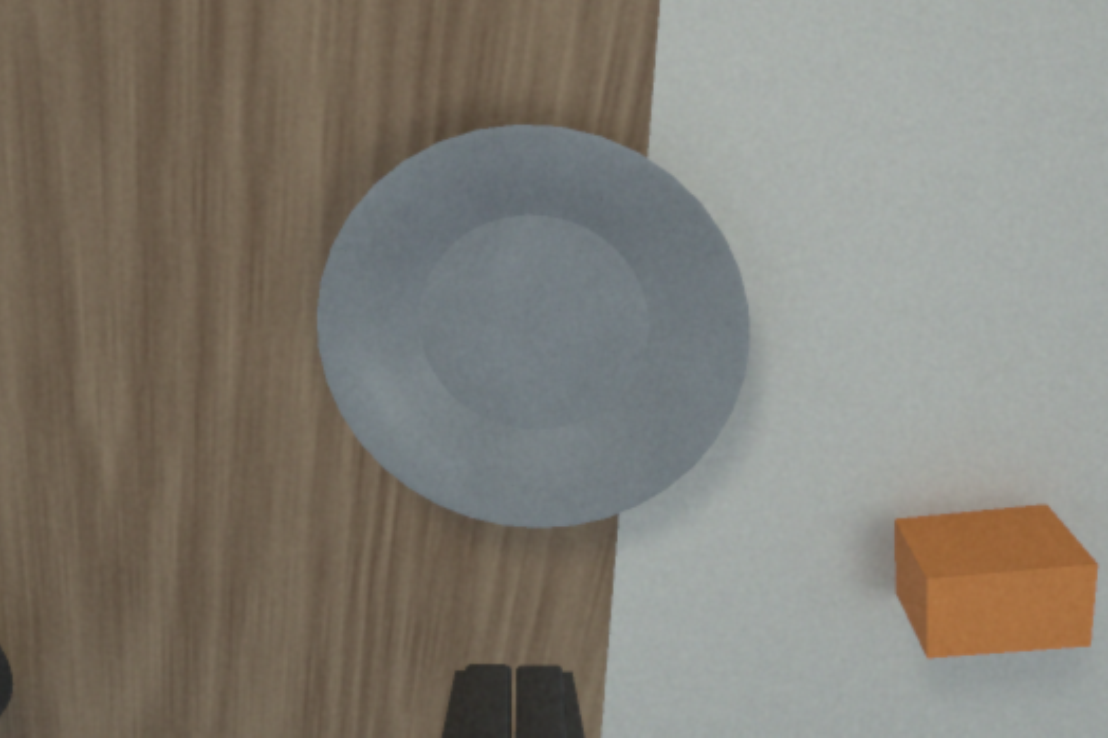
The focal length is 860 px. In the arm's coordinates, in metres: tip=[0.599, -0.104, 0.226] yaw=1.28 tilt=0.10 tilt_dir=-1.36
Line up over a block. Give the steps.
Block: pixel (994, 582)
Where the gripper would land: (564, 279)
Offset right in the image ≈ 0.156 m
Offset up in the image ≈ -0.094 m
Image right, in the arm's axes = (cos(yaw), sin(yaw)) = (cos(1.28), sin(1.28)) = (0.287, 0.958)
Image up, in the arm's axes = (-sin(yaw), cos(yaw)) = (-0.958, 0.287)
Move = offset right · image right + offset up · image up = 0.156 · (0.287, 0.958) + (-0.094) · (-0.958, 0.287) = (0.135, 0.122) m
New position = tip + move = (0.599, -0.104) + (0.135, 0.122) = (0.734, 0.018) m
Length of the move = √(0.135² + 0.122²) = 0.182 m
Already lined up (within 0.02 m)? 0.182 ≥ 0.02, so no
